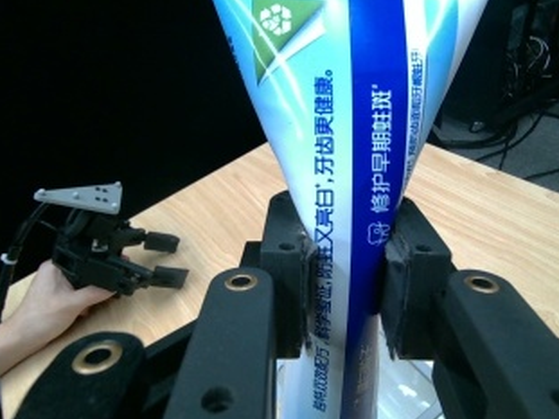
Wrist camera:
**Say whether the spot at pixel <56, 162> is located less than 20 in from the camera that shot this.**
no

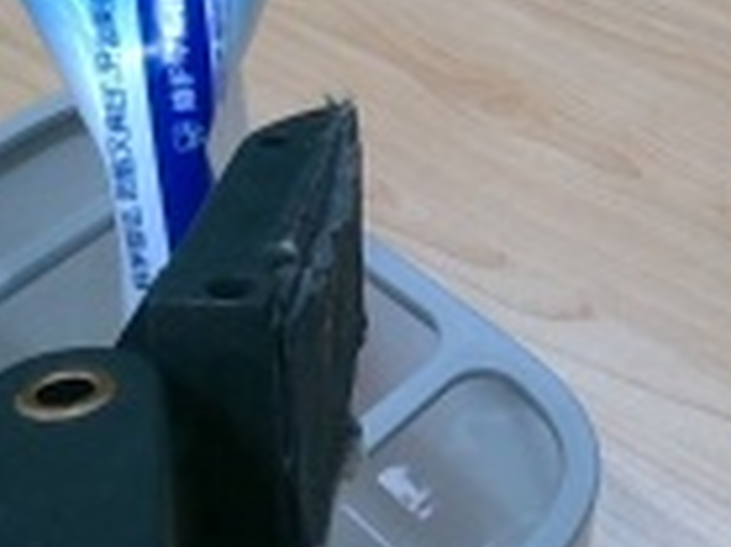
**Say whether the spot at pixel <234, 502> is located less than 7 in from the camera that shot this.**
yes

